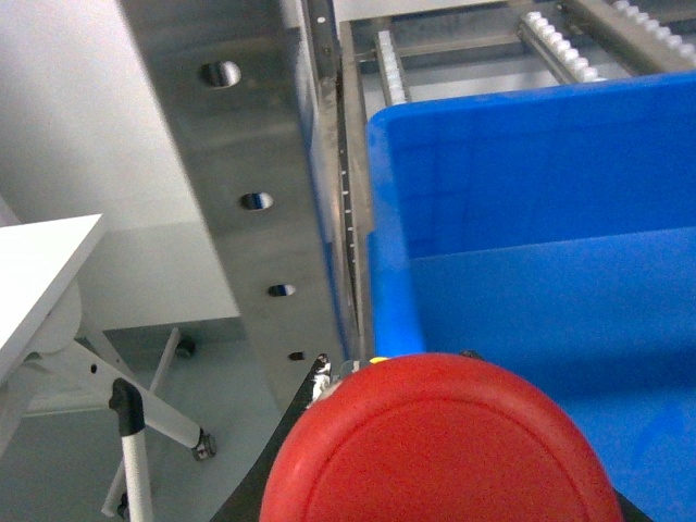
Roughly how far is the red button seen at (430, 445) from the point at (168, 76) in the actual scene? Tell me briefly.
Answer: Roughly 5.4 inches.
In this image, which is closer: the red button seen at (430, 445) or the point at (443, 41)? Tell me briefly.
Answer: The nearer one is the red button seen at (430, 445).
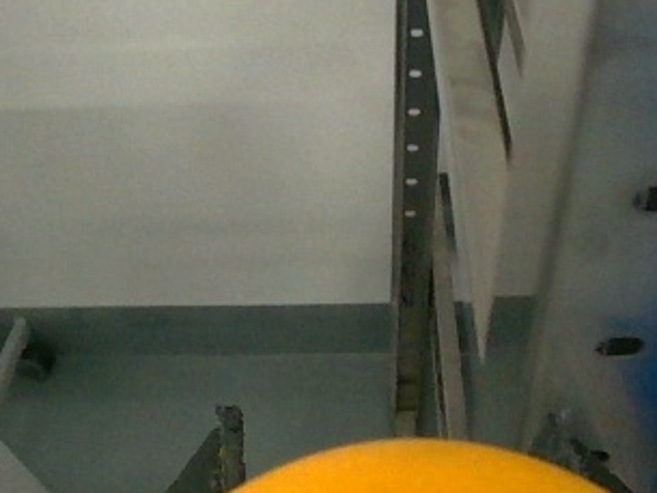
Roughly how far is the point at (401, 388) from the point at (636, 444) in the actual scene? Tell me briefly.
Answer: Roughly 36.2 inches.
In this image, which is closer: the point at (399, 392) or the point at (401, 69)? Tell me briefly.
Answer: The nearer one is the point at (401, 69).
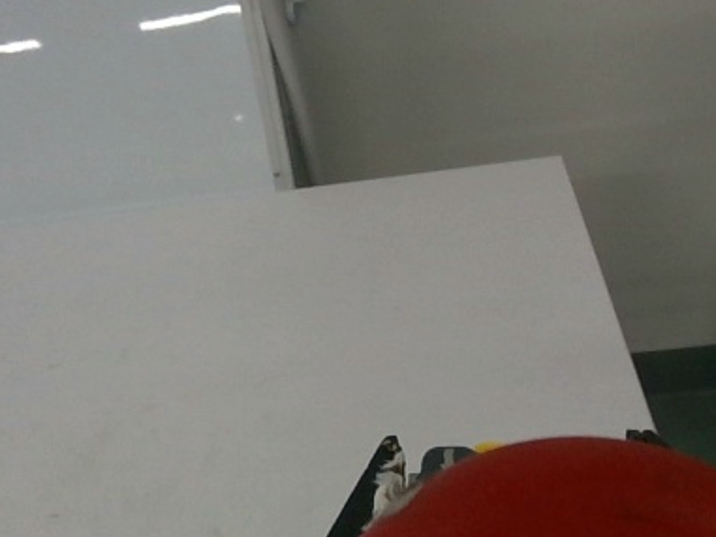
Roughly how far is the point at (530, 421) from the point at (461, 492) in the actual scene? Tell me briefly.
Answer: Roughly 15.0 inches.
In this image, which is closer: the point at (237, 220) or the point at (348, 455)? Tell me briefly.
Answer: The nearer one is the point at (348, 455).
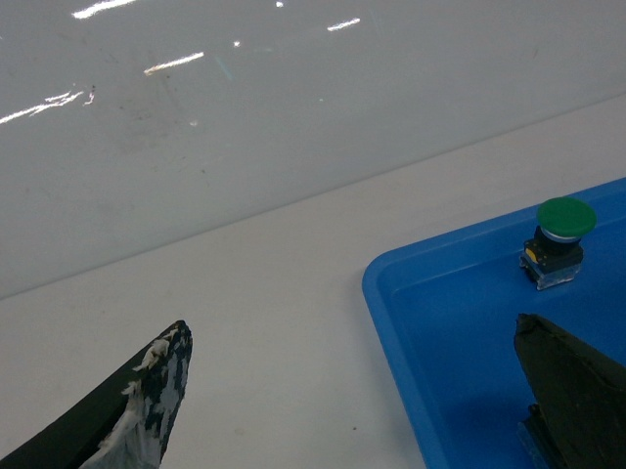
Roughly how far is the green button seen at (564, 217) from the point at (594, 445) in the actual scene? Tell me briefly.
Answer: Roughly 9.6 inches.
In this image, which is closer: the point at (228, 438) or the point at (6, 146)? Tell me briefly.
Answer: The nearer one is the point at (228, 438).
